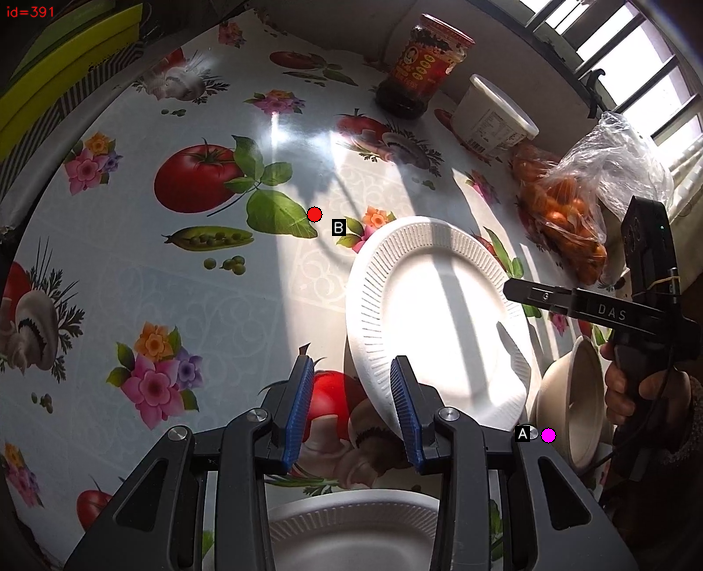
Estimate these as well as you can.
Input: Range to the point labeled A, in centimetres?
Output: 15.9
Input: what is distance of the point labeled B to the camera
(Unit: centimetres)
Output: 17.8
